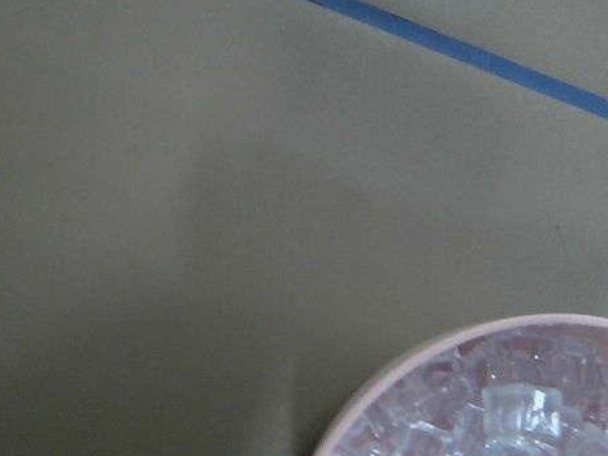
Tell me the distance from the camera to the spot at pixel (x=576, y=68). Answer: approximately 31.8 centimetres
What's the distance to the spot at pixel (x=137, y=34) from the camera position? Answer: approximately 30.9 centimetres
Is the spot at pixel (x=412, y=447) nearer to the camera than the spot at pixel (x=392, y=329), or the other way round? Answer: the spot at pixel (x=412, y=447)
